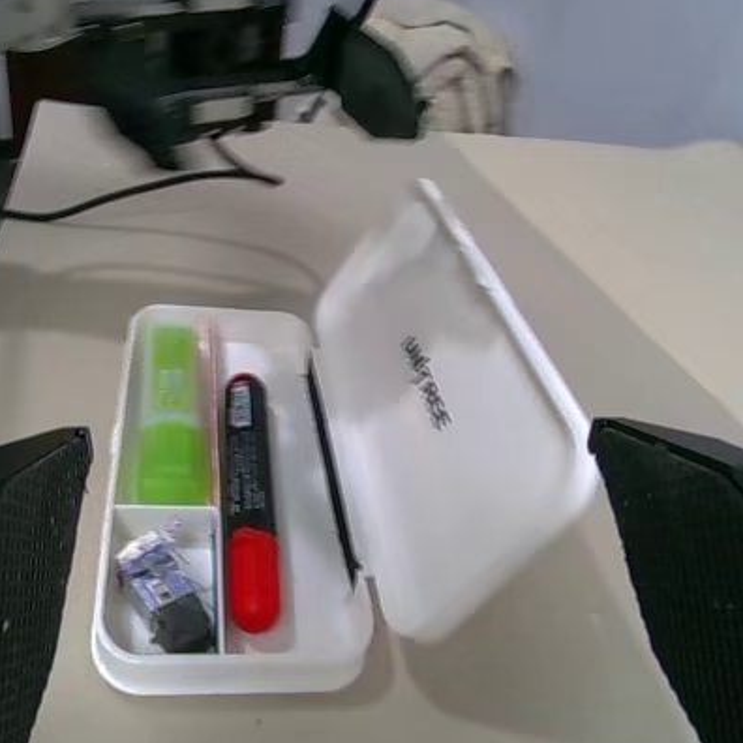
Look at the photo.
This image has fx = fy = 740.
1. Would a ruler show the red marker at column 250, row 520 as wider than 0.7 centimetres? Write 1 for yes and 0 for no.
1
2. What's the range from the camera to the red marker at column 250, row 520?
26.2 centimetres
